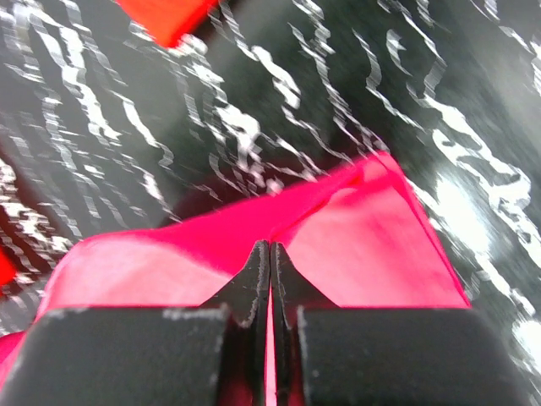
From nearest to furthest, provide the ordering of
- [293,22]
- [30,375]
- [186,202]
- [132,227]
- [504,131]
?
[30,375] → [504,131] → [293,22] → [186,202] → [132,227]

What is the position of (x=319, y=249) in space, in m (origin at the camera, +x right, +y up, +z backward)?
(0.041, -0.038, -0.293)

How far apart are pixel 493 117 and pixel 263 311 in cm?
22.8

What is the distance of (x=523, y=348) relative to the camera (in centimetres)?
27.3

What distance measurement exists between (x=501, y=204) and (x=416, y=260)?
76mm

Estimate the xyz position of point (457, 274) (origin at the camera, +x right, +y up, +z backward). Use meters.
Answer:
(0.152, -0.056, -0.271)

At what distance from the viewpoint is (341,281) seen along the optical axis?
298 millimetres

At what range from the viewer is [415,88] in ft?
0.773

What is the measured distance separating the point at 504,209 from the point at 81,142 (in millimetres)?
408

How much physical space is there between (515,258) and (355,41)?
0.204 metres

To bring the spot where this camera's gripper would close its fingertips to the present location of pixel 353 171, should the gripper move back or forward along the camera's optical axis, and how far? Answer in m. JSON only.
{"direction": "forward", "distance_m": 0.119}

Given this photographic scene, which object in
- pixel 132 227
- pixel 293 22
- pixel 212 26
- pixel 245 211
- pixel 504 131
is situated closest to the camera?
pixel 504 131

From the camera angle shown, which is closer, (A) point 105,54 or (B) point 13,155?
(A) point 105,54

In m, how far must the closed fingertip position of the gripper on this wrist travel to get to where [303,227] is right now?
0.143

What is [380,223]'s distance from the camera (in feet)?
0.895

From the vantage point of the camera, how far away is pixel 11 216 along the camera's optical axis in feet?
1.482

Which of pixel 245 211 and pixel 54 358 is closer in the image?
pixel 54 358

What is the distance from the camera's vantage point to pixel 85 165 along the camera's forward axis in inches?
14.60

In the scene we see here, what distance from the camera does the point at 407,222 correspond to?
0.875 feet

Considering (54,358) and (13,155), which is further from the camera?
(13,155)

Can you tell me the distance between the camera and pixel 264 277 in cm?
10.3

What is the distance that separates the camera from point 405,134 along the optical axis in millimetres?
249

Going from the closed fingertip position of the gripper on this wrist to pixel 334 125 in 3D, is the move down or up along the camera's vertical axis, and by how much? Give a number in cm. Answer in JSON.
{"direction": "up", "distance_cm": 8.4}

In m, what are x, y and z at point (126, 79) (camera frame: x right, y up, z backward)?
(-0.142, 0.122, -0.315)

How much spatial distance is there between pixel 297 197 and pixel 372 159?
2.76 inches

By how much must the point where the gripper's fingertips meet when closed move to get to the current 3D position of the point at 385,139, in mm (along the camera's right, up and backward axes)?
(88, 71, -105)

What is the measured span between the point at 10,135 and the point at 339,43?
1.314 feet
